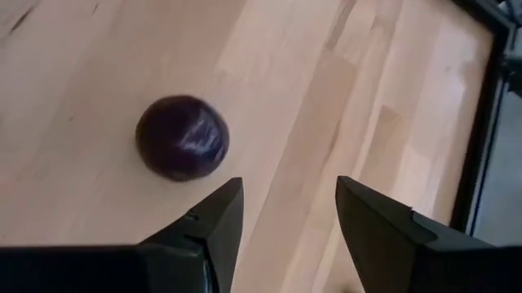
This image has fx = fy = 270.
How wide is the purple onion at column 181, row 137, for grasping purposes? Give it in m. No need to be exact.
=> ~0.07 meters
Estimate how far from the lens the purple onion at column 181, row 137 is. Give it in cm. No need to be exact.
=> ~18 centimeters
